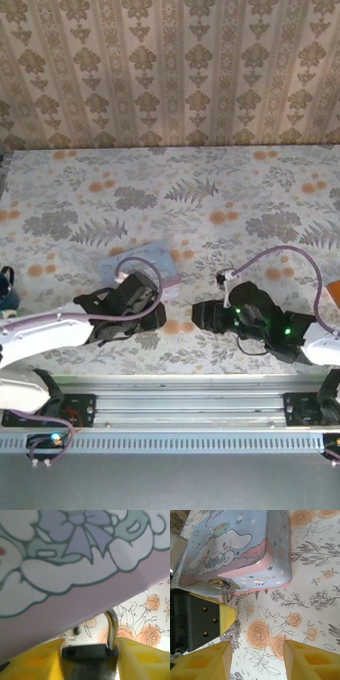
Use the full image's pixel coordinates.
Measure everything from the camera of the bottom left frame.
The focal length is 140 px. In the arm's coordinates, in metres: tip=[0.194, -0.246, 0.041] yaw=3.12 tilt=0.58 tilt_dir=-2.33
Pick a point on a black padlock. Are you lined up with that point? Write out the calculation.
Black padlock: pixel (87, 653)
Where the gripper would land: (91, 645)
Offset right in the image ≈ -0.006 m
Offset up in the image ≈ -0.002 m
Image right, in the arm's axes = (cos(yaw), sin(yaw)) = (cos(3.12), sin(3.12)) = (-1.000, 0.022)
Image up, in the arm's axes = (-sin(yaw), cos(yaw)) = (-0.022, -1.000)
Move = offset right × image right + offset up × image up = -0.006 × (-1.000, 0.022) + (-0.002) × (-0.022, -1.000) = (0.006, 0.002) m
Goal = tip + move = (0.194, -0.246) + (0.006, 0.002) = (0.200, -0.244) m
Length of the move = √(0.006² + 0.002²) = 0.006 m
Lined up (within 0.02 m)? 0.006 < 0.02, so yes
